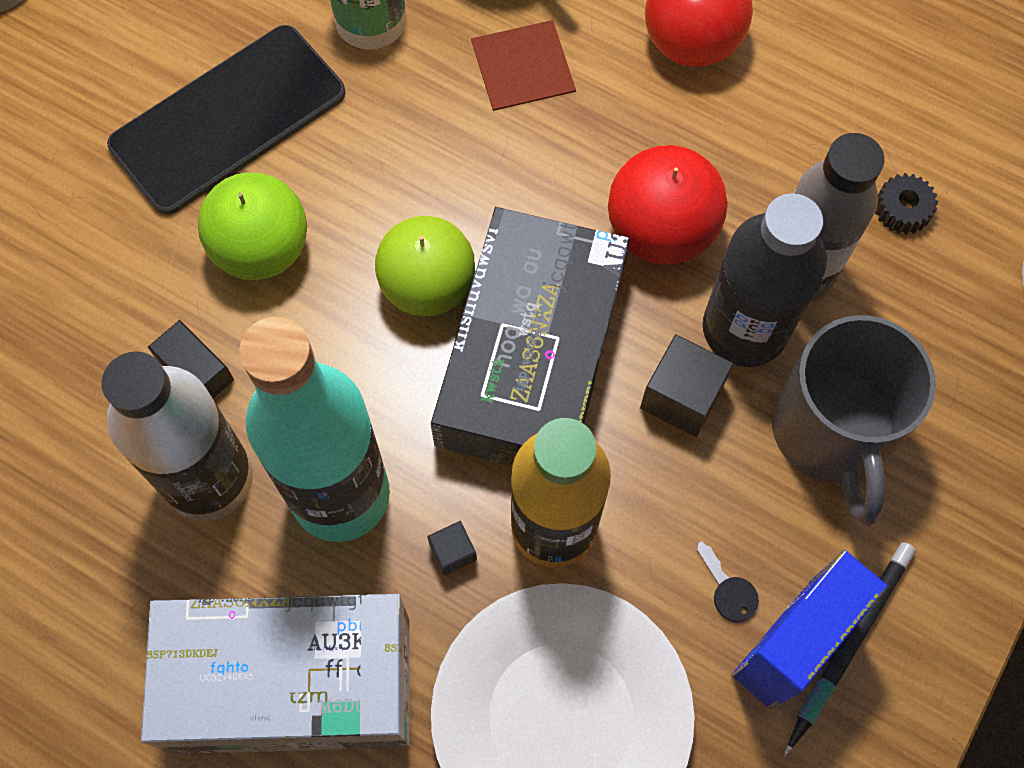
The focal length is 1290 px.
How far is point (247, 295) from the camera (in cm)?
81.5
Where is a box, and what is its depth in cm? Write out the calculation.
Location: (809, 631)
Opposite edges: (785, 610), (834, 651)
Size in the image = √((834 - 785)² + (651 - 610)²) = 64 px
Real size ≈ 3.1 cm
Distance = focal length · real size / size in the image = 1290 · 3.1 / 64 = 62.5 cm
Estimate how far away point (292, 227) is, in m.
0.780
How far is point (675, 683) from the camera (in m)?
0.717
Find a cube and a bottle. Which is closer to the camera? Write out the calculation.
Cube: at (452, 548), depth ≈ 73.7 cm
Bottle: at (312, 434), depth ≈ 60.8 cm
Comparison: 60.8 < 73.7
Closer to the camera: bottle
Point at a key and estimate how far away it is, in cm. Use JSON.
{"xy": [729, 589], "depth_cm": 74.8}
